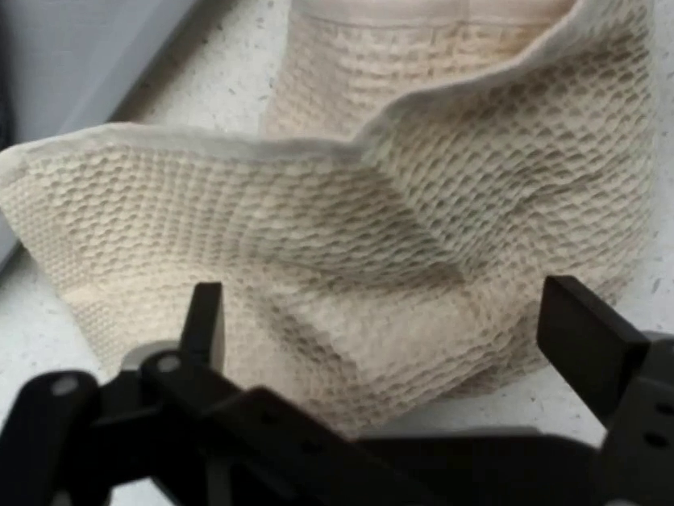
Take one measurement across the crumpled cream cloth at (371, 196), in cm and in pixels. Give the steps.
Real size ≈ 20.9 cm
Endpoints: (102, 362), (652, 25)
Size in pixels = √((652 − 102)² + (362 − 25)²) = 645 px
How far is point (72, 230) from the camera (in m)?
0.215
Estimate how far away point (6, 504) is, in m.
0.078
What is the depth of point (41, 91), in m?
0.210
